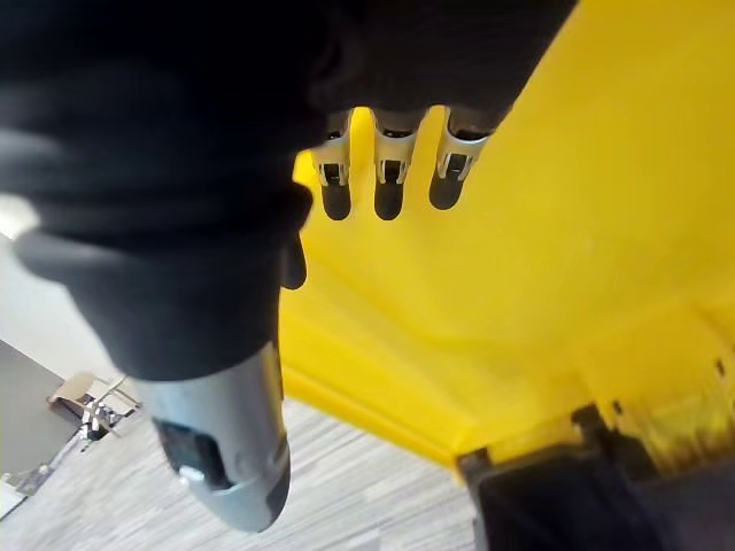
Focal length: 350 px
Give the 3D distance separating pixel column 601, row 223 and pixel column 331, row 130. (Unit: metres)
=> From pixel column 601, row 223 to pixel column 331, row 130 it is 0.157 metres.
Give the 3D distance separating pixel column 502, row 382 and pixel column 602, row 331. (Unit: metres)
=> From pixel column 502, row 382 to pixel column 602, row 331 it is 0.074 metres.
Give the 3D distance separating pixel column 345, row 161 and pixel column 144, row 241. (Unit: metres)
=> From pixel column 345, row 161 to pixel column 144, row 241 it is 0.095 metres.
